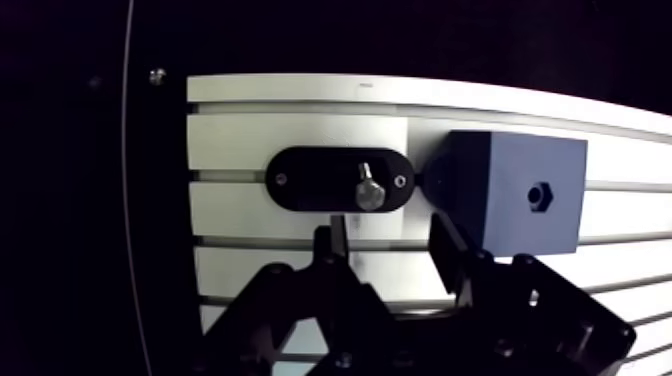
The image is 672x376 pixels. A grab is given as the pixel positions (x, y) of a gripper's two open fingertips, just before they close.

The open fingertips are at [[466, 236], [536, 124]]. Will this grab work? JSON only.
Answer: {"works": true}

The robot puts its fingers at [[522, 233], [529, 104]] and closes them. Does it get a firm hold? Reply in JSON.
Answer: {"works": false, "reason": "finger_hits_object"}

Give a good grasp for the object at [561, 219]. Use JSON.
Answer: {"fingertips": [[494, 254], [510, 120]]}

